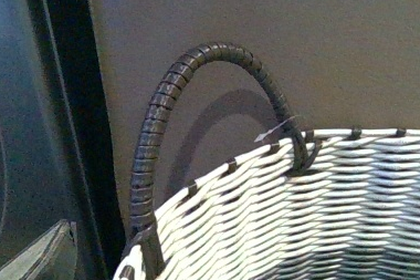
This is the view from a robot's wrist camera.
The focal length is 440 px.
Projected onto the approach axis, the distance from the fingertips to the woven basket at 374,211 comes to 7.5 inches.
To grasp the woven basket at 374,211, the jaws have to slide right.
